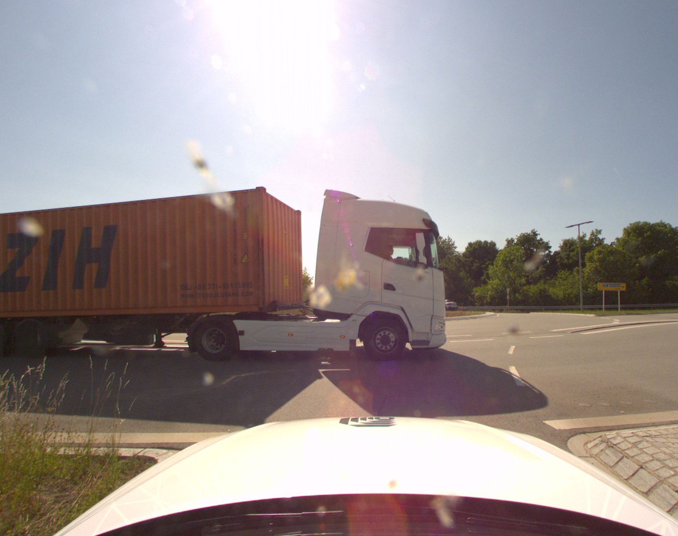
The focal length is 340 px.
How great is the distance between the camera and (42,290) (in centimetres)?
976

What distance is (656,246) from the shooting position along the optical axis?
47.9 metres

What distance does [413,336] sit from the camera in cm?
762

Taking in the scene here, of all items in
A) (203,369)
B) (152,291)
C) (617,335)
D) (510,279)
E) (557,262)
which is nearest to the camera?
(203,369)

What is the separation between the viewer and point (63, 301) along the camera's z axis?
9542mm

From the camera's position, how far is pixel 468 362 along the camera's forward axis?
273 inches

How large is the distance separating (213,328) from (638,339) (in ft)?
40.9

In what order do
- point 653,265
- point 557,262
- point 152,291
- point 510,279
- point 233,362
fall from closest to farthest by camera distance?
point 233,362, point 152,291, point 510,279, point 653,265, point 557,262

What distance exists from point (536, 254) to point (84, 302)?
66.9 meters

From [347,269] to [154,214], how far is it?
509 centimetres

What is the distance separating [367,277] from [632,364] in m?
5.72

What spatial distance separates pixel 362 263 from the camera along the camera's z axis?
7.74m

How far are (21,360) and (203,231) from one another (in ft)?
19.8

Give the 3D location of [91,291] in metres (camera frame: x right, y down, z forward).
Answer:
(-6.41, 0.62, 9.26)

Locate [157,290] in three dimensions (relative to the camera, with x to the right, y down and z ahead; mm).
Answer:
(-4478, 560, 8751)

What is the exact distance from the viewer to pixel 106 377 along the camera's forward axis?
21.7ft

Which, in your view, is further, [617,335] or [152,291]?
[617,335]

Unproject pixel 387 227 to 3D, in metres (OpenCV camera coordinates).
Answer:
(1.15, -0.91, 7.72)

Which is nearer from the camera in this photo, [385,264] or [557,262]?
[385,264]

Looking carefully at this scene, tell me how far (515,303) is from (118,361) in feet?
149

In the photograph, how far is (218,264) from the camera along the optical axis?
8.33 meters

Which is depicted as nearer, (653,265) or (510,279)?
(510,279)

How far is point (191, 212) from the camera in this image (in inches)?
338
